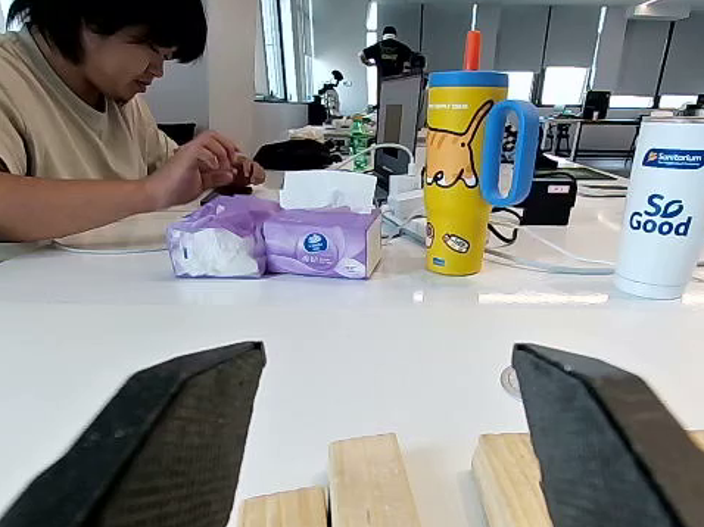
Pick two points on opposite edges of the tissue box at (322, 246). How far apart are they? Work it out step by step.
True size ≈ 7.2 cm
Edge pixels: (322, 211), (322, 276)
Size in the image = 276 - 211 = 65 px
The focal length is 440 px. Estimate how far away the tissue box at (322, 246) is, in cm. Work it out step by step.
Depth = focal length * true size / size in the image = 440 * 7.2 / 65 = 48.7 cm
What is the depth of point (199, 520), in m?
0.072
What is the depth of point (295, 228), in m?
0.487
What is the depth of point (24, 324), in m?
0.382
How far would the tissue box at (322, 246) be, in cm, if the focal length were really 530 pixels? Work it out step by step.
Depth = focal length * true size / size in the image = 530 * 7.2 / 65 = 58.7 cm
